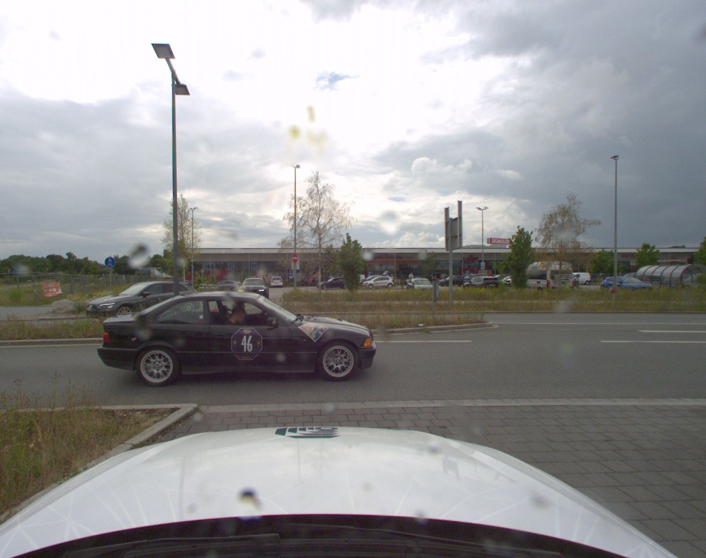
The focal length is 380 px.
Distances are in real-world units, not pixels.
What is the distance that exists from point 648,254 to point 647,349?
2086 inches

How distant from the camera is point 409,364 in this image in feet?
22.6

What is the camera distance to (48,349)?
7.69 meters

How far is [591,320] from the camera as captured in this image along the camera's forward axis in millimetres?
14436

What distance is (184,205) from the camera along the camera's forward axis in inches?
930

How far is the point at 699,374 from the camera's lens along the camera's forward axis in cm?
693

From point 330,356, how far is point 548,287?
24.4m

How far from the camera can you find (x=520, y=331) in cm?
1098

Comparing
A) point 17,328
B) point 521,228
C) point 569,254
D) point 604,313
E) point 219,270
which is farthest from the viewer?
point 219,270

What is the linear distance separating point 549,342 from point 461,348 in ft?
7.71

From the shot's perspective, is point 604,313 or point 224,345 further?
point 604,313

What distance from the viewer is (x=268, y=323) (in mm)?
5778

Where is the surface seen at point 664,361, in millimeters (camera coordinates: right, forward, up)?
(5508, 7729, -1466)

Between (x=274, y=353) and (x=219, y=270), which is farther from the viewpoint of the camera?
(x=219, y=270)

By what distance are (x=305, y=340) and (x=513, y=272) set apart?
2871 cm

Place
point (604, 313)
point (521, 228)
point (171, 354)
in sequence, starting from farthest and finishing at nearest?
point (521, 228) > point (604, 313) > point (171, 354)

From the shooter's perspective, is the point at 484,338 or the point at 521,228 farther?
the point at 521,228

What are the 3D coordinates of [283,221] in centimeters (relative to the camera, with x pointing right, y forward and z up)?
(-458, 2409, 364)

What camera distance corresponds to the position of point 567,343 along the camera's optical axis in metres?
9.41

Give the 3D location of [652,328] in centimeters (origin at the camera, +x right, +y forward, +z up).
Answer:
(838, 1219, -139)

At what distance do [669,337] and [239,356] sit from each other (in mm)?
10368

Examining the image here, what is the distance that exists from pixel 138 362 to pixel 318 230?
59.4ft

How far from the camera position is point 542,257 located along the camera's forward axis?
25383mm
